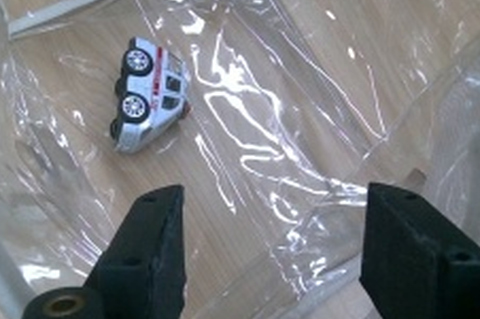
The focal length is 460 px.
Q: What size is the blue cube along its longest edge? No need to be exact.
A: Blue cube not found
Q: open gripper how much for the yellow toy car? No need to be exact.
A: Yellow toy car not visible
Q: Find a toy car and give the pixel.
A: (151, 94)
